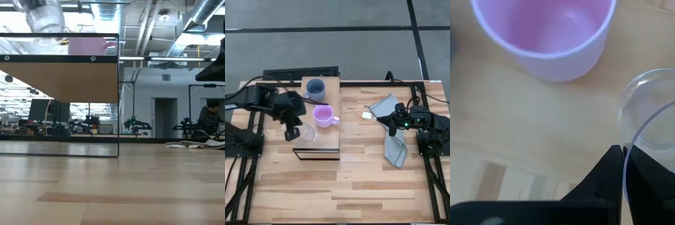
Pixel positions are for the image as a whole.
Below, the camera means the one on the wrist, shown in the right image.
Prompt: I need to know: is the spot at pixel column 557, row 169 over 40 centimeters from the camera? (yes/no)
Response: No.

